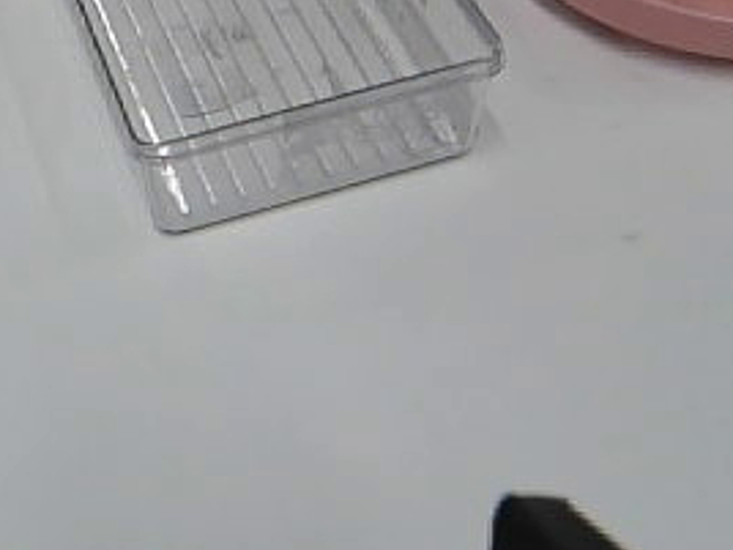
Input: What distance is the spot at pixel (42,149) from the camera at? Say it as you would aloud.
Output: Fifty centimetres
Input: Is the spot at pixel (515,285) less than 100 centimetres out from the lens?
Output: Yes
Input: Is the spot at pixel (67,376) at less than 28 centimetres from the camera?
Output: No
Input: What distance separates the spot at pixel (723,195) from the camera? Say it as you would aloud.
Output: Forty-nine centimetres
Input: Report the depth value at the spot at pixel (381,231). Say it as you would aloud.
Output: Forty-eight centimetres
